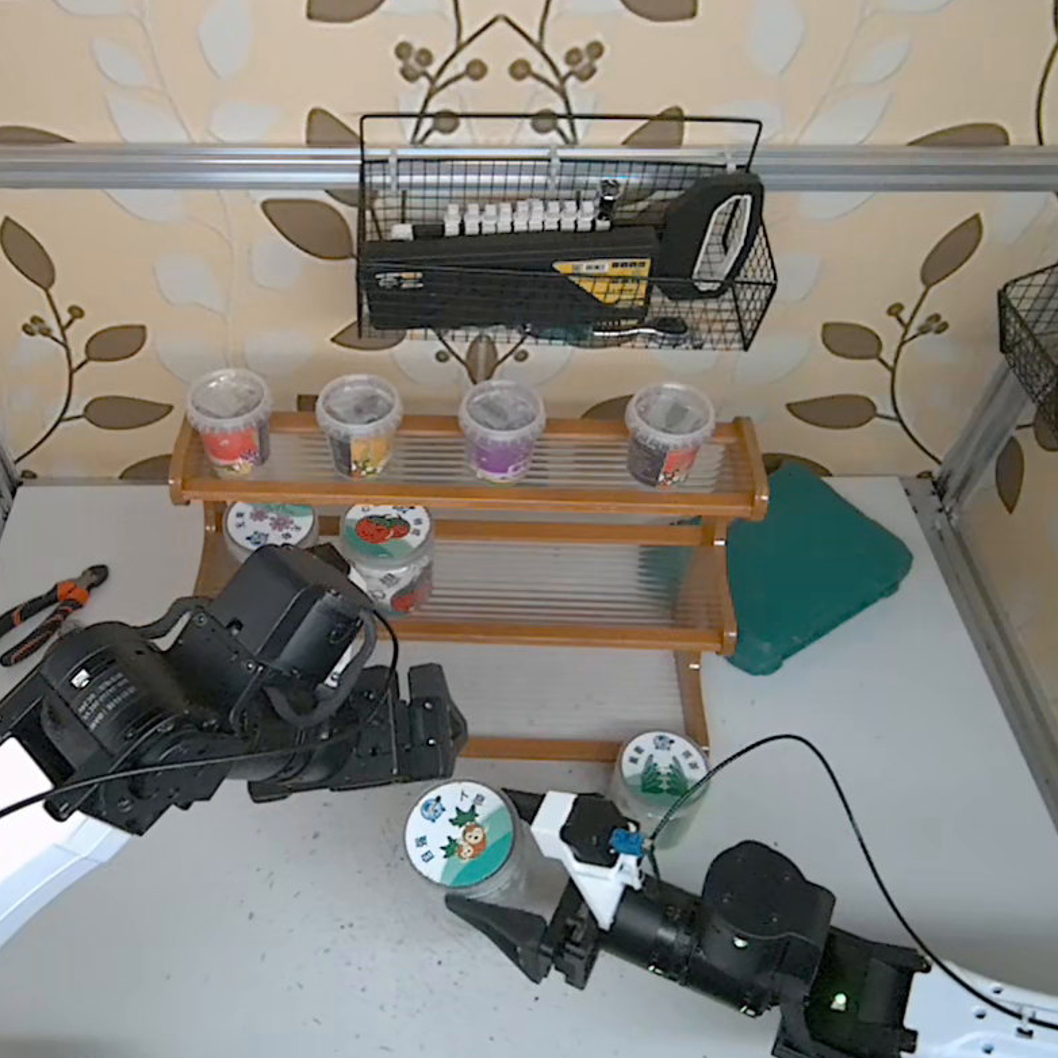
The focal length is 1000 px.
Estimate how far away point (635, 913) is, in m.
0.627
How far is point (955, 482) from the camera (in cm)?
122.2
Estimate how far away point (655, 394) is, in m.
0.809
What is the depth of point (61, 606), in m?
1.106
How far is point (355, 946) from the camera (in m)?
0.877
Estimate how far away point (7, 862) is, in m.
0.399
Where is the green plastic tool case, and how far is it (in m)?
(802, 566), 0.764 m
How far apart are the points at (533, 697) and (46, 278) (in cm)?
67.7
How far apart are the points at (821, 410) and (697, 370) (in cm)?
16.7
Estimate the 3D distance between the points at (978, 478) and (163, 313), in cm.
98.2
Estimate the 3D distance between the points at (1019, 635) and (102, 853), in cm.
110.4
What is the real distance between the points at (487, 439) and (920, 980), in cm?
46.8
